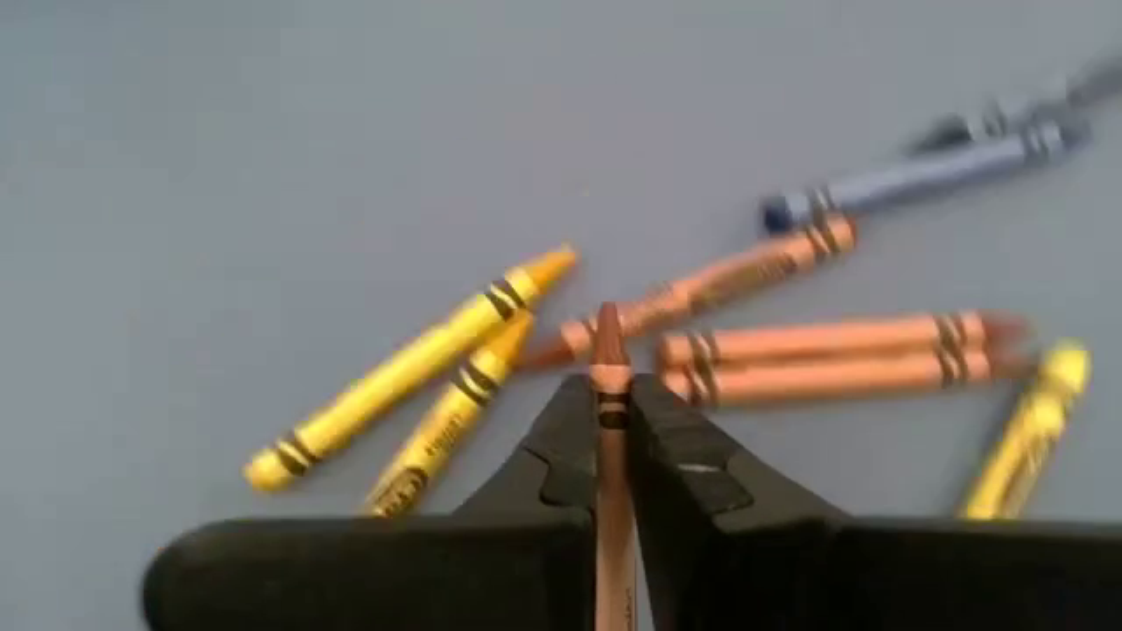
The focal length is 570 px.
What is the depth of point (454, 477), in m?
0.135
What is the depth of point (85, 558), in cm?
13.2
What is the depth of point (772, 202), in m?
0.151
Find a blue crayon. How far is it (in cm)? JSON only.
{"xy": [930, 174], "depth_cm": 15.2}
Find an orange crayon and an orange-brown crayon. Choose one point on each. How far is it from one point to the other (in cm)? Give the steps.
Orange crayon: pixel (937, 368), depth ≈ 13.5 cm
Orange-brown crayon: pixel (917, 332), depth ≈ 13.7 cm
Offset across the image ≈ 0.9 cm
Depth offset = 13.7 - 13.5 = 0.2 cm
Total distance = √(offset across the image² + depth offset²) = √(0.9² + 0.2²) = 0.9 cm
